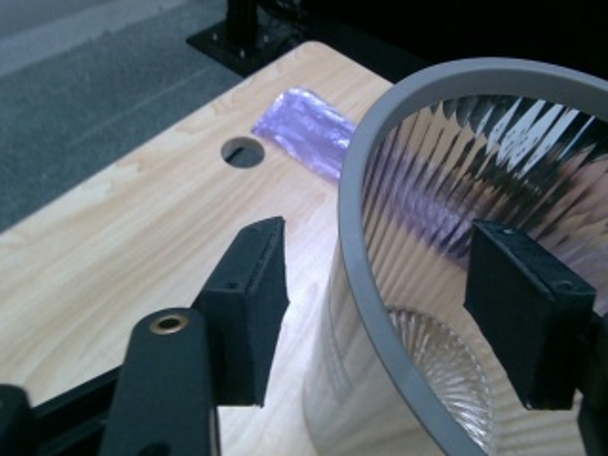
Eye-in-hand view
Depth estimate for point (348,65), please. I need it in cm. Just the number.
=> 60.1
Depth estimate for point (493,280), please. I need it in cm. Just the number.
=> 8.8
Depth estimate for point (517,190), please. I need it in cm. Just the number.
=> 23.1
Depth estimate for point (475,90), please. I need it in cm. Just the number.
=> 19.8
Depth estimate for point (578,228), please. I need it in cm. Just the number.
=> 22.1
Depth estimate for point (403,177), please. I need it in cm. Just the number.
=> 21.7
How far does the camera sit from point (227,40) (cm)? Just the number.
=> 163.7
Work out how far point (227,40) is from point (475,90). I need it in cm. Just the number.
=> 162.9
